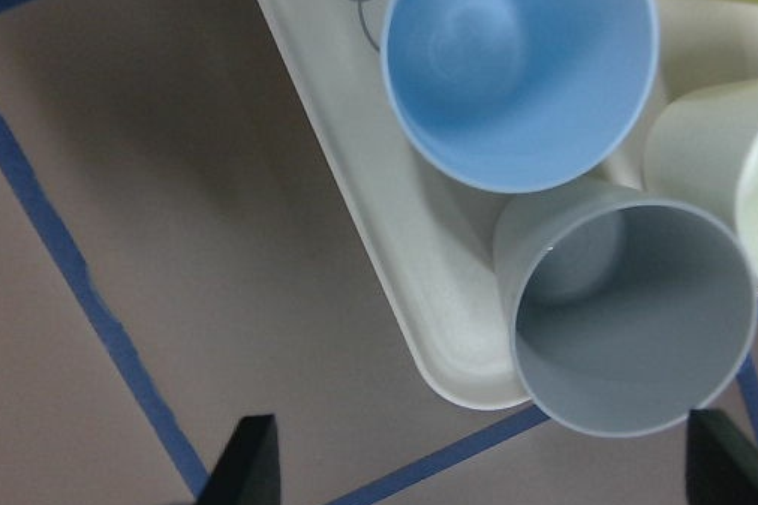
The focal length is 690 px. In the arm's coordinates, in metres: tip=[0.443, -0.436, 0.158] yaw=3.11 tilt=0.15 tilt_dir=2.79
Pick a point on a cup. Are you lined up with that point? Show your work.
Cup: at (519, 38)
Where the gripper would land: (414, 278)
Error right in the picture: about 0.036 m
Error up in the picture: about 0.092 m
Picture right, in the arm's axes = (cos(yaw), sin(yaw)) = (cos(3.11), sin(3.11)) = (-1.000, 0.032)
Picture up, in the arm's axes = (-sin(yaw), cos(yaw)) = (-0.032, -1.000)
Move = error right * picture right + error up * picture up = 0.036 * (-1.000, 0.032) + 0.092 * (-0.032, -1.000) = (-0.039, -0.091) m
Goal = tip + move = (0.443, -0.436) + (-0.039, -0.091) = (0.404, -0.527) m
Distance to move = sqrt((-0.039)^2 + (-0.091)^2) = 0.099 m
Lined up (within 0.02 m)? 0.099 >= 0.02, so no
